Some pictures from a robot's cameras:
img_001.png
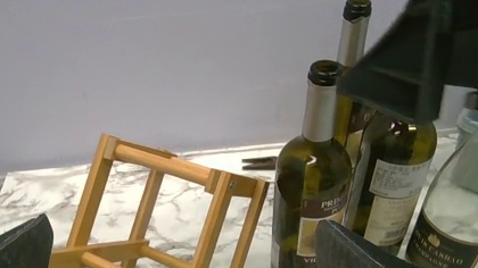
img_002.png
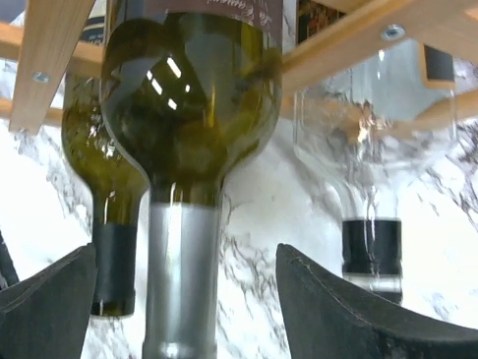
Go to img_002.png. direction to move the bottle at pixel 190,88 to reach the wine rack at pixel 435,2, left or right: right
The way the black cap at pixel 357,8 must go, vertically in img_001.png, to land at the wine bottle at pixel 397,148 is down.
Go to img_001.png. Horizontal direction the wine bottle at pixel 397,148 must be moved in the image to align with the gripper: left.
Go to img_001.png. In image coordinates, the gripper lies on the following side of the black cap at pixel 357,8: left.
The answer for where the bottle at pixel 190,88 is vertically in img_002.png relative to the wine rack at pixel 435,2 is down.
